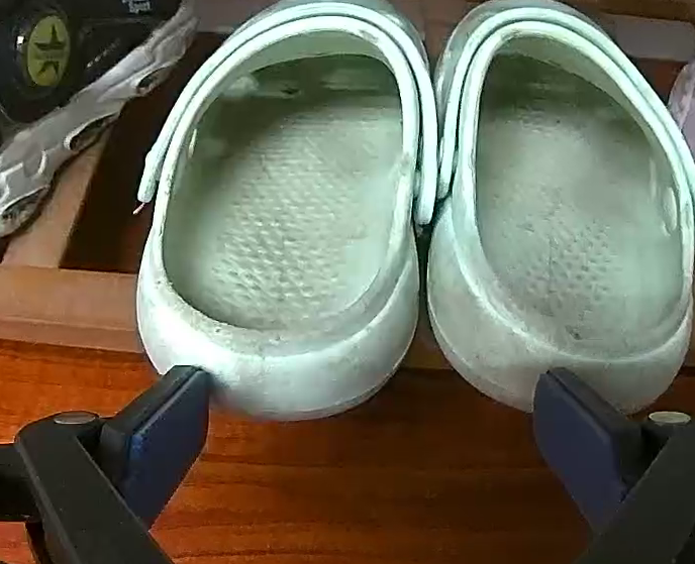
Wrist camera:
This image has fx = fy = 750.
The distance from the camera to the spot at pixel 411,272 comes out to seventeen centimetres.
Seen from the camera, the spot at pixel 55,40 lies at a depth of twenty-one centimetres.
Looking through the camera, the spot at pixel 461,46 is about nineteen centimetres away.
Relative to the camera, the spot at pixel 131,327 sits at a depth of twenty-one centimetres.
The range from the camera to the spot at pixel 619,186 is nineteen centimetres.
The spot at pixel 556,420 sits thirteen centimetres from the camera.
